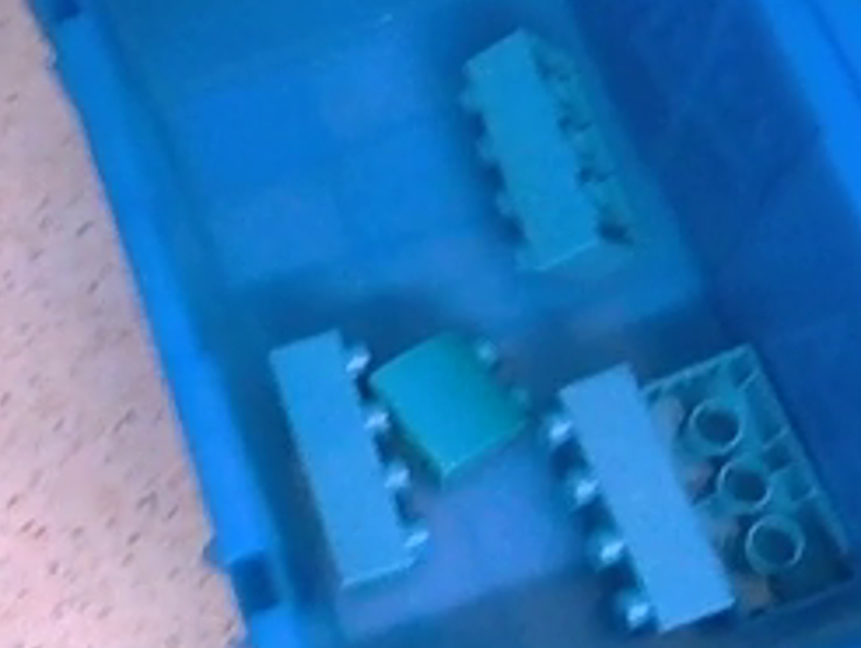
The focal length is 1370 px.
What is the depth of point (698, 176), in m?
0.353
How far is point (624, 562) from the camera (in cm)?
33.3
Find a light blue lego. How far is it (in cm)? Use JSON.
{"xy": [358, 495], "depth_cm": 34.1}
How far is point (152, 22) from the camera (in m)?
0.367
